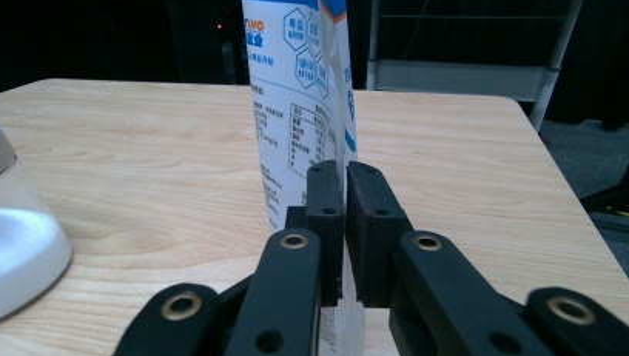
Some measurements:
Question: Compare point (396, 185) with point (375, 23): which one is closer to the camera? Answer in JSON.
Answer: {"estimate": "point (396, 185)"}

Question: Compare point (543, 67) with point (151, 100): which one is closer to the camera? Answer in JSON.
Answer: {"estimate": "point (151, 100)"}

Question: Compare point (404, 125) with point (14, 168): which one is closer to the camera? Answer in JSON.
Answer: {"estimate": "point (14, 168)"}

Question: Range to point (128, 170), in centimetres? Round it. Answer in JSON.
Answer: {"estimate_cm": 32}

